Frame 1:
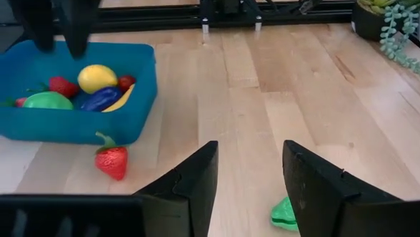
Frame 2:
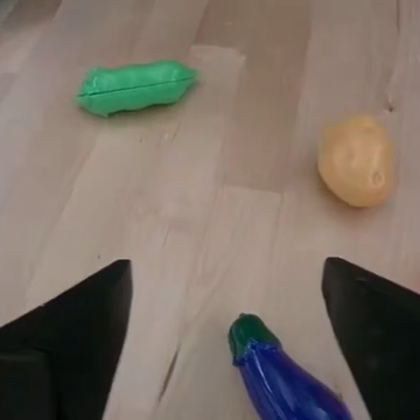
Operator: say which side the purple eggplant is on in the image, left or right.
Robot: right
